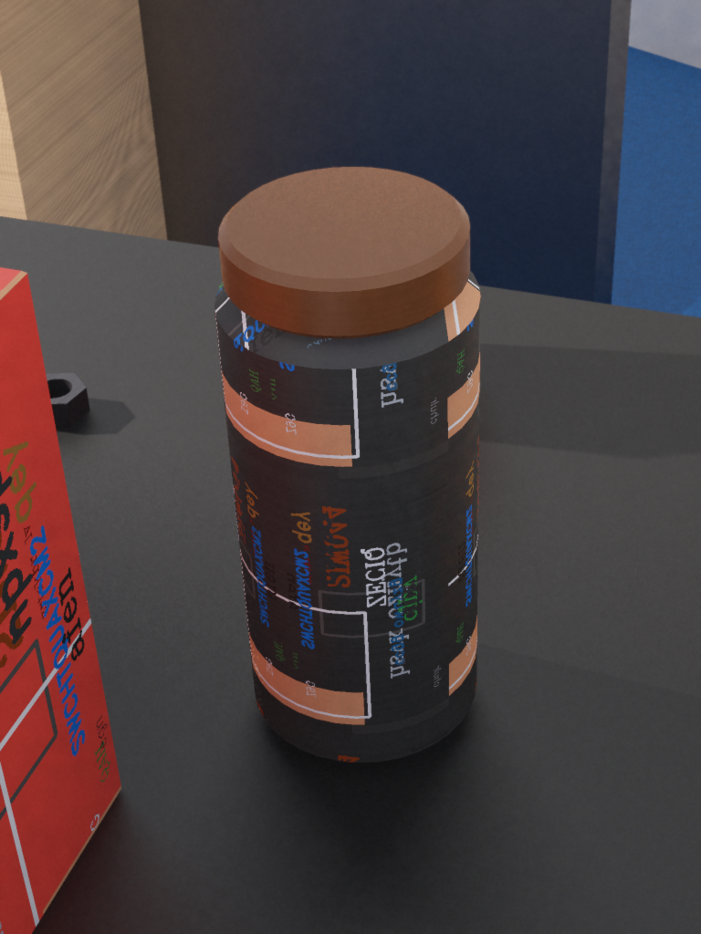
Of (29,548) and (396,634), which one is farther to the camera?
(396,634)

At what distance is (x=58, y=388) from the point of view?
0.571 m

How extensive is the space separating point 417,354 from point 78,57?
67.29 inches

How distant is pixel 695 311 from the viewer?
2364 mm

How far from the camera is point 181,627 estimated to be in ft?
1.565

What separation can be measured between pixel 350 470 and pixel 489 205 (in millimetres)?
1754

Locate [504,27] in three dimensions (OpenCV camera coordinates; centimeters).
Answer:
(18.4, -52.6, 193.0)

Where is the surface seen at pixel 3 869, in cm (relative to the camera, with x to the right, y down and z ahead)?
(-8.0, 9.2, 37.0)

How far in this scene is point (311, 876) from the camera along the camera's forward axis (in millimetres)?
401

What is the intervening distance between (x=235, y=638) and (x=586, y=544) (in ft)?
0.373

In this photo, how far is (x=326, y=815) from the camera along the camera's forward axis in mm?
417

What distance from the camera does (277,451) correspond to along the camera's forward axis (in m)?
0.369

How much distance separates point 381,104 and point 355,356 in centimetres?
175.2

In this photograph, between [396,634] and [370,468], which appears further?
[396,634]

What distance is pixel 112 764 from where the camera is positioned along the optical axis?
16.45 inches

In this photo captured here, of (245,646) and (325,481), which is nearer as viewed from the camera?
(325,481)

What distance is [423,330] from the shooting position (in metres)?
0.354
